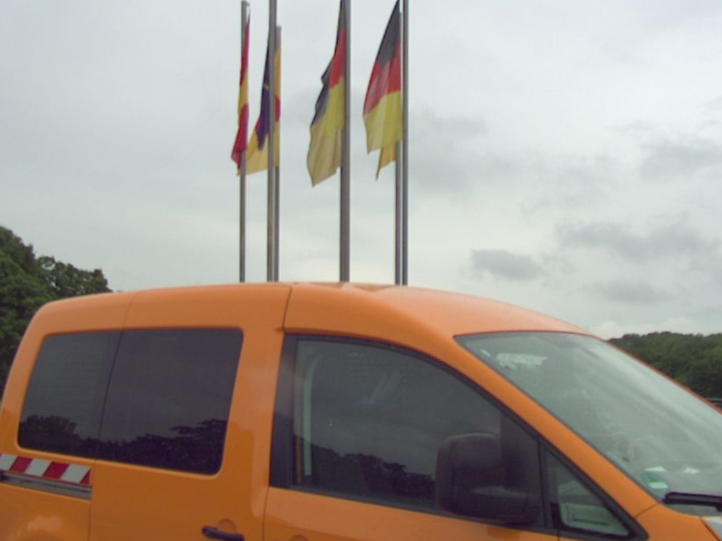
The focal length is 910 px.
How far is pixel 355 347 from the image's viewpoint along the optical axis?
185 inches

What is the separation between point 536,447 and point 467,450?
0.32 metres

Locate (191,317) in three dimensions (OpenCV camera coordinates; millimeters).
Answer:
(-735, 201, 3934)

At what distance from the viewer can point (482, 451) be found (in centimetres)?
400

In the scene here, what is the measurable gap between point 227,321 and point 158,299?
1.15 ft

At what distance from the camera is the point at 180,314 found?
3910 millimetres

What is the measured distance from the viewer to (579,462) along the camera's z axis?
154 inches

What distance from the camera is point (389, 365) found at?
4609 mm

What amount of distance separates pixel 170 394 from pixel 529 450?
1496 mm

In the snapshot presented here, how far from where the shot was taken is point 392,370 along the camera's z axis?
14.9 ft

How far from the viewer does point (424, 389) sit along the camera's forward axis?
4499 millimetres

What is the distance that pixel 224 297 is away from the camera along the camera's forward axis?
15.3ft

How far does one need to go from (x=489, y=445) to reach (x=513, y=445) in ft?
0.66

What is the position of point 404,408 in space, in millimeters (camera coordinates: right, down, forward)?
(212, 663, 4484)

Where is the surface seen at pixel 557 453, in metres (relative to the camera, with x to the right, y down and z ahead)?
(0.83, 0.77, 3.95)

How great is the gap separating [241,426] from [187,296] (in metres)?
0.72

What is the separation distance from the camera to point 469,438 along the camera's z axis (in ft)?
12.5
